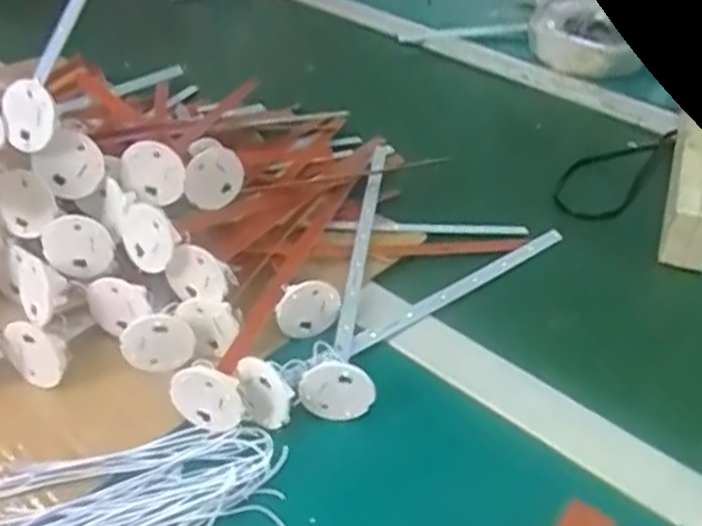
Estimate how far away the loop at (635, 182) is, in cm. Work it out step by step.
Edge pixels: (555, 204), (677, 130)
Physical size: about 12.4 cm
Size in the image = sqrt((677 - 555)^2 + (204 - 130)^2) = 143 px
Focal length: about 720 px
Depth = focal length * physical size / size in the image = 720 * 12.4 / 143 = 62.4 cm
